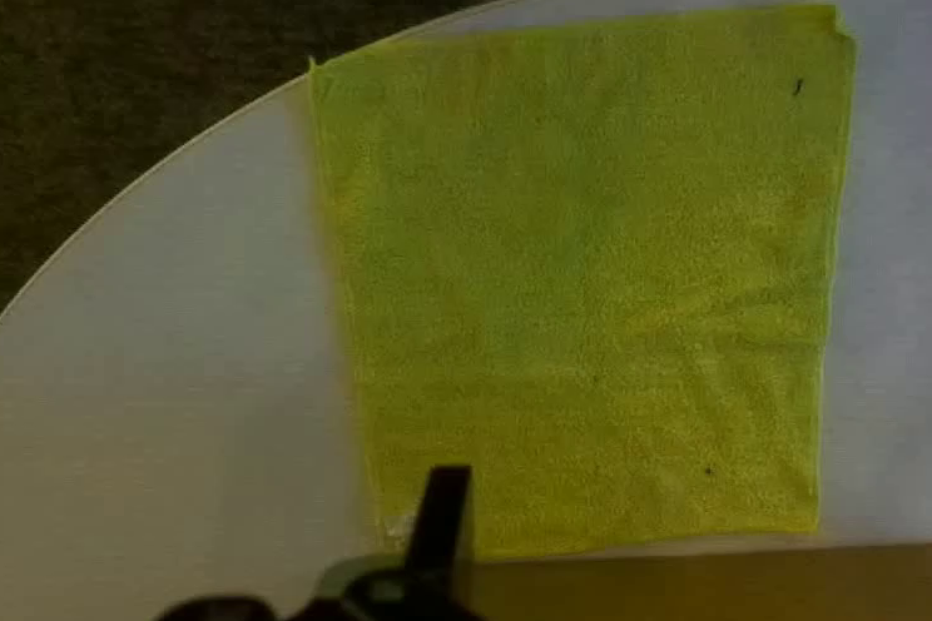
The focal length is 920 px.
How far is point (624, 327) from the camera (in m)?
0.609
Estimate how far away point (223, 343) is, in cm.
61.2
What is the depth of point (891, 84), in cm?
54.3
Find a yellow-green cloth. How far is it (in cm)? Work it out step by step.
Location: (586, 169)
Edges: (343, 307), (833, 264)
Span in pixels = √((833 - 343)² + (307 - 264)²) = 492 px
Actual span ≈ 31.8 cm
Depth = focal length × actual span / span in pixels = 920 × 31.8 / 492 = 59.5 cm
